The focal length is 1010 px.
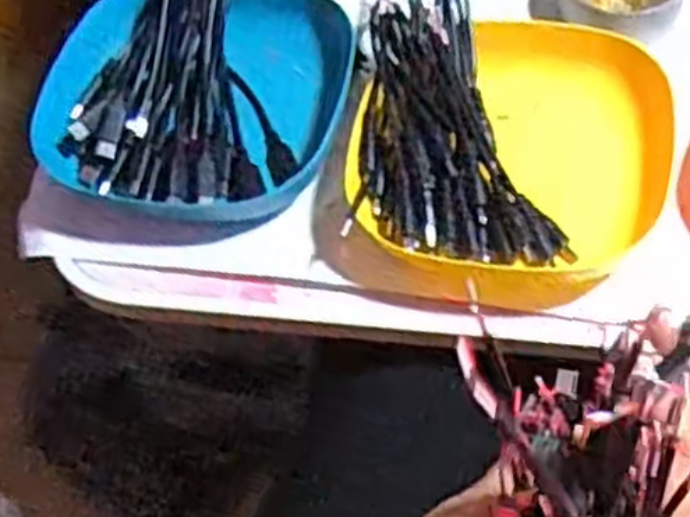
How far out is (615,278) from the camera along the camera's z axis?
0.43 meters

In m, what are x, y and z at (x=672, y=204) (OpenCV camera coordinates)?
(0.147, -0.025, 0.443)

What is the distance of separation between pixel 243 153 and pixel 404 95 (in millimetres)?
83

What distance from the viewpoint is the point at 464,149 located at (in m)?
0.45

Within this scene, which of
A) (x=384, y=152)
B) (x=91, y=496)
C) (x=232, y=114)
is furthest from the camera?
(x=91, y=496)

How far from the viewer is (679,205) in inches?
17.52

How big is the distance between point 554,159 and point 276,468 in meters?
0.51

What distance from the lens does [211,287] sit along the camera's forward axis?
0.46 meters

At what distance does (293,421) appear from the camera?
89.6 cm

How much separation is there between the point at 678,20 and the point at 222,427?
21.83 inches

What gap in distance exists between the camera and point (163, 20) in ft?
1.69

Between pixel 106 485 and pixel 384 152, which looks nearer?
pixel 384 152

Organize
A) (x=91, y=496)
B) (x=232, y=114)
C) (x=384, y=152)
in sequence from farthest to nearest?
(x=91, y=496), (x=232, y=114), (x=384, y=152)

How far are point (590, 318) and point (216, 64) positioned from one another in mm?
220

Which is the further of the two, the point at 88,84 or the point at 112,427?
the point at 112,427

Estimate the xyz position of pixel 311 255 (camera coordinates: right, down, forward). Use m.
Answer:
(-0.014, -0.001, 0.458)

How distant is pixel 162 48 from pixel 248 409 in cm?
45.7

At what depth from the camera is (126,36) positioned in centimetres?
53.1

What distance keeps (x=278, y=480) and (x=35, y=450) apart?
0.675 feet

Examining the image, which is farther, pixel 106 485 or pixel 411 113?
pixel 106 485

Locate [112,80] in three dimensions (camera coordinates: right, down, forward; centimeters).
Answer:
(-10.9, -8.4, 50.9)

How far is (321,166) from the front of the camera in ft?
1.56

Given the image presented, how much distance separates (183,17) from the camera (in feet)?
1.69
